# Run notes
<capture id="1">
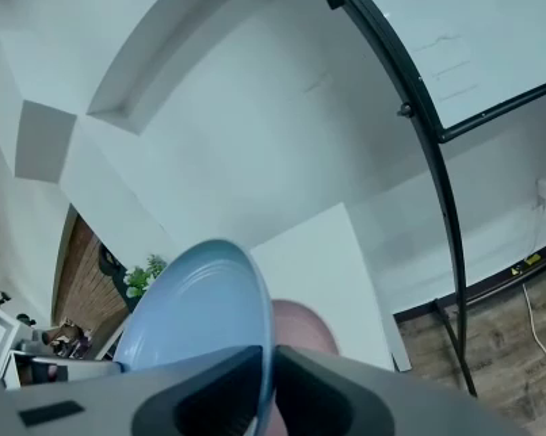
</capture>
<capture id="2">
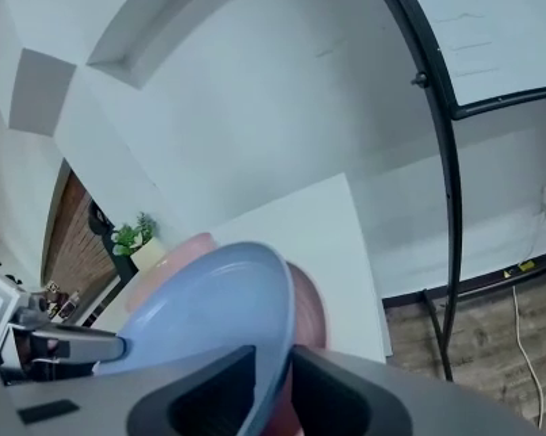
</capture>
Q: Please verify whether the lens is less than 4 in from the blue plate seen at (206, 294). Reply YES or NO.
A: NO.
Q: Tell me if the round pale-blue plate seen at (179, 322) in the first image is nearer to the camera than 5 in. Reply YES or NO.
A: NO.
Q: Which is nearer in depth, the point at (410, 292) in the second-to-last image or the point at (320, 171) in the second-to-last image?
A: point at (320, 171) in the second-to-last image
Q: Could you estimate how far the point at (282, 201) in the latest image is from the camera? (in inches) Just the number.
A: 20
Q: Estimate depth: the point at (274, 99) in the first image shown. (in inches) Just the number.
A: 23
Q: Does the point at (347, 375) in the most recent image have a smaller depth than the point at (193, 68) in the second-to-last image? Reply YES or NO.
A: YES.
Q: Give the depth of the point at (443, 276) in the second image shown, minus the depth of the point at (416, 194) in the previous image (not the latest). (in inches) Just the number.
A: 4
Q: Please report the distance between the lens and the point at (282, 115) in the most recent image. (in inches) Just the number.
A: 23
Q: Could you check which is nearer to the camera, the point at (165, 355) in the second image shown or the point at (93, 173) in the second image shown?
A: point at (165, 355) in the second image shown
